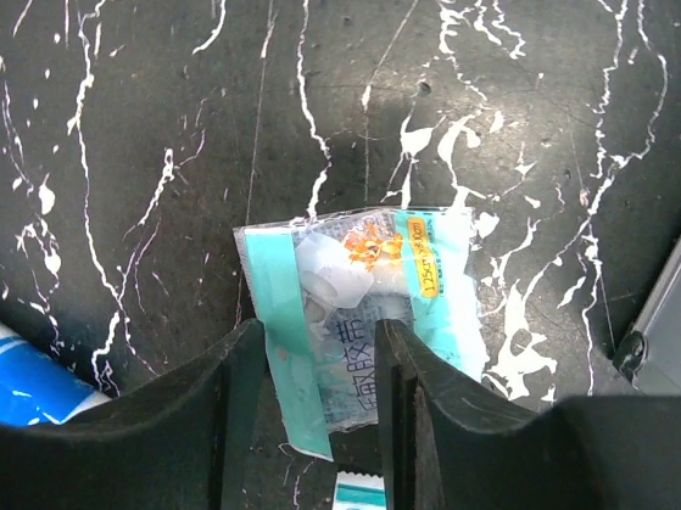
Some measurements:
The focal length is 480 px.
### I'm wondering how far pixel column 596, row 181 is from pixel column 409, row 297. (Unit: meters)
approximately 0.07 m

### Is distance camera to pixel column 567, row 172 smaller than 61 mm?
no

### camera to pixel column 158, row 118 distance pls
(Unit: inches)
approximately 6 in

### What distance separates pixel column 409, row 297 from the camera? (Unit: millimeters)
approximately 142 mm

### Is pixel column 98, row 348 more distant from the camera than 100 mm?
yes

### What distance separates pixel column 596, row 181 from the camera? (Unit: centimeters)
approximately 14 cm

